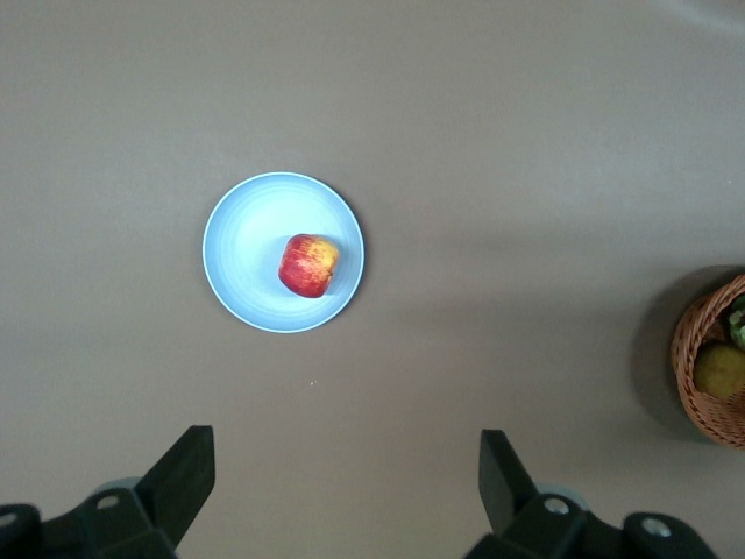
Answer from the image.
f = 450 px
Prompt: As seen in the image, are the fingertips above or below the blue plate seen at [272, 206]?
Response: below

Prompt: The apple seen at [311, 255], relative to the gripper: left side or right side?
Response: left

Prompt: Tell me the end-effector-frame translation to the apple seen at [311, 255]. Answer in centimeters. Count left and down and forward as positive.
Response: (6.3, -6.4, 35.3)

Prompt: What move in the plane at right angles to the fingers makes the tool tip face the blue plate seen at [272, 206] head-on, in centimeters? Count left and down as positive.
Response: (12.0, -12.4)

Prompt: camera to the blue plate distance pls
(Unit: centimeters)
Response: 56.7

